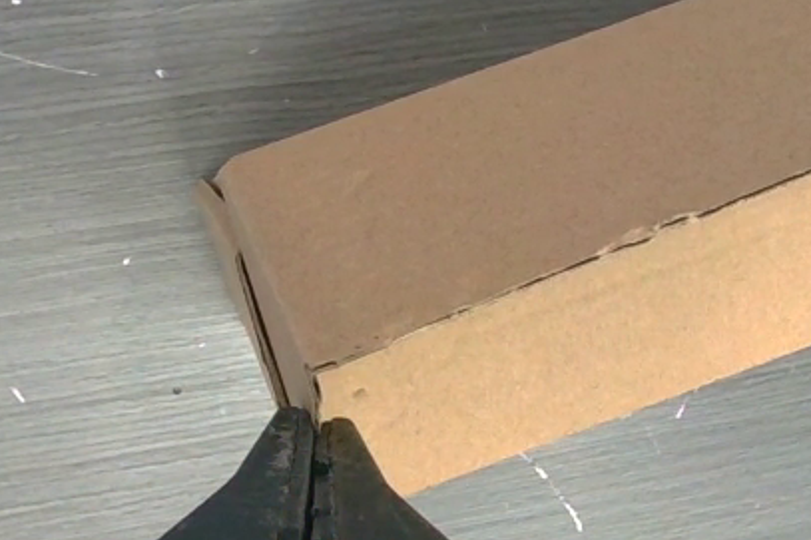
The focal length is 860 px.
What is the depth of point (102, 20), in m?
0.317
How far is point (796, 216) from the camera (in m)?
0.176
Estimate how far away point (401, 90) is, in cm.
34.3
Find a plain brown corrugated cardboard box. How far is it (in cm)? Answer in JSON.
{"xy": [537, 248], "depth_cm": 15.6}
